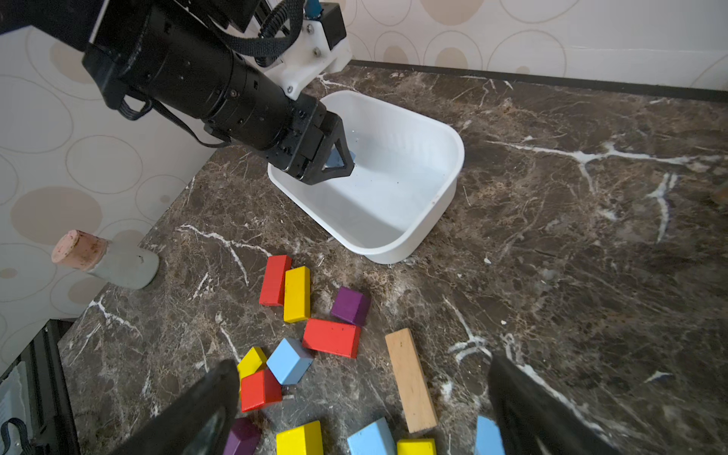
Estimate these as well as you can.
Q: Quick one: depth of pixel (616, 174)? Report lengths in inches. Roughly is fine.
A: Roughly 10 in.
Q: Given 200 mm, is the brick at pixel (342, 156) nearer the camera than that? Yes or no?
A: No.
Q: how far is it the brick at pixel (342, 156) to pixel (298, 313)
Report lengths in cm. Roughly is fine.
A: Roughly 18 cm.
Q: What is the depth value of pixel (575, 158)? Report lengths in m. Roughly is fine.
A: Roughly 0.28 m.
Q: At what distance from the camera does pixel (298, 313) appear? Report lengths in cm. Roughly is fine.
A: Roughly 30 cm.
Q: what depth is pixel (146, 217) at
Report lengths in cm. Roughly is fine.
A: Roughly 56 cm.
